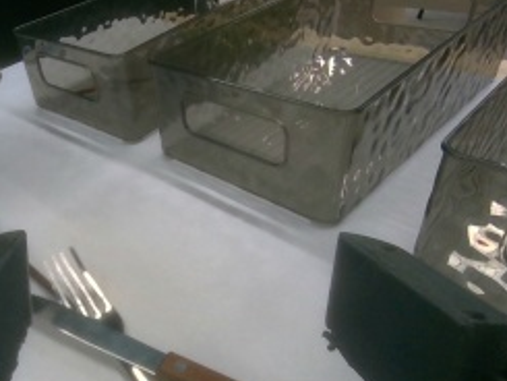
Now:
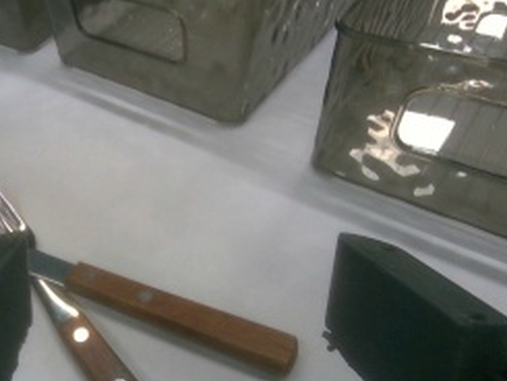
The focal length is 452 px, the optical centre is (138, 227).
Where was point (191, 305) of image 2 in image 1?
out of view
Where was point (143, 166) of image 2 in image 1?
[237, 258]
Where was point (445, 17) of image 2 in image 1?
out of view
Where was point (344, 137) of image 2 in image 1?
[444, 247]
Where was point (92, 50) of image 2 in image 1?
[193, 146]
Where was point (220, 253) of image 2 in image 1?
[313, 353]
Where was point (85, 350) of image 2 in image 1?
out of view
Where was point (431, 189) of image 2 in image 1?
out of view
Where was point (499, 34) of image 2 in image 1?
out of view
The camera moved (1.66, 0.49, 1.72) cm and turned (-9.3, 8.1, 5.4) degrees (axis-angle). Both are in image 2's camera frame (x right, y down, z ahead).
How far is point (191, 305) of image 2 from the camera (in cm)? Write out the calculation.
Match in image 1: out of view, so can't triangulate
Estimated depth ≈ 18.1 cm
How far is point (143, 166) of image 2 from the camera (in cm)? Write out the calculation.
Match in image 1: (237, 258)
Lens distortion: small
With the camera's turn undone = (237, 258) rotated by (9.3, -8.1, -5.4) degrees = (171, 178)
Parallax in x = 171 - 143 = 28 px
Pixels from centre = 171 - 138 = 33 px
Depth = (focal length × move right - pixels from centre × move ahead) / parallax = (452 × 1.66 - 33 × 1.72) / 28 = (750.32 - 56.76) / 28 = 693.56 / 28 = 24.8 cm
